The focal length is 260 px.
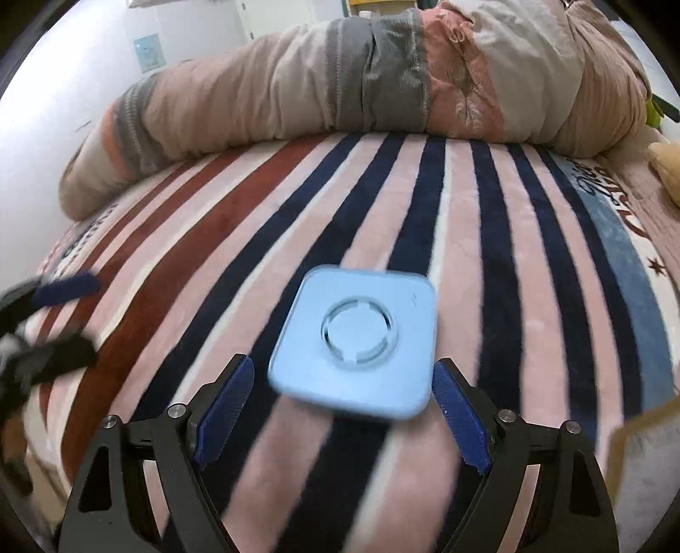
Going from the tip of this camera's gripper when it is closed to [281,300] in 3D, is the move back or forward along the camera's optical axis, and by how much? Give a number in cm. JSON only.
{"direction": "forward", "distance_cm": 5.6}

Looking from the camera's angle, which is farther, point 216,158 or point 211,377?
point 216,158

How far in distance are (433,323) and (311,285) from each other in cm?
7.3

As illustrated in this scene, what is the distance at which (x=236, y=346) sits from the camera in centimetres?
16.5

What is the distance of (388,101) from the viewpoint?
31.6 centimetres

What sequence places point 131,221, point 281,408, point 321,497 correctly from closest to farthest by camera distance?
point 321,497 < point 281,408 < point 131,221

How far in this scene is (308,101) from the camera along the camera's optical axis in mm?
333

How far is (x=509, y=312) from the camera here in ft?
0.489

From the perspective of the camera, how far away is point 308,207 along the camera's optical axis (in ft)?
0.863

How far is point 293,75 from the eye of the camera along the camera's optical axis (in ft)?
0.979

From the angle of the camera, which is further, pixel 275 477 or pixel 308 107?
pixel 308 107

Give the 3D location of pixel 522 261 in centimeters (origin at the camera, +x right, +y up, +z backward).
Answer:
(14.9, 2.3, -17.4)

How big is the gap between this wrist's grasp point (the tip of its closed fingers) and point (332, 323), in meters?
0.021

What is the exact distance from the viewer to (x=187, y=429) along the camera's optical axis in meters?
0.063

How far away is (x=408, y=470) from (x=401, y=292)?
0.096m

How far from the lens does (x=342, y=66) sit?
0.281 meters

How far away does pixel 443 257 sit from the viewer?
0.189 meters

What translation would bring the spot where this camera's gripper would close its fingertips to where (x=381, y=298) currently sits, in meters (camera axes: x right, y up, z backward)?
(0.022, 0.032, -0.011)

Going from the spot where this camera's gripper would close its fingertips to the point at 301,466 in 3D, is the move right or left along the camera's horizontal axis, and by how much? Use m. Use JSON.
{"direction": "left", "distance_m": 0.021}

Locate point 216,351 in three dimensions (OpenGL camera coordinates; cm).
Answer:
(-8.5, -4.2, -16.5)

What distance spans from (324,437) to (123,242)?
405 millimetres

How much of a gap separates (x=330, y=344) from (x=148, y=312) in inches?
7.44

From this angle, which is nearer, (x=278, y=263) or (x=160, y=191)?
(x=278, y=263)

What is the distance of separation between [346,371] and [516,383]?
0.101 meters

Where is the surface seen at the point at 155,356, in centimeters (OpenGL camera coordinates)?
(-14.7, -5.3, -16.7)

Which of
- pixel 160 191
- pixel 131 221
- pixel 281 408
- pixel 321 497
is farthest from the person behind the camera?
pixel 160 191

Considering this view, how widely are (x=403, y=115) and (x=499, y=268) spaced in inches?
11.97
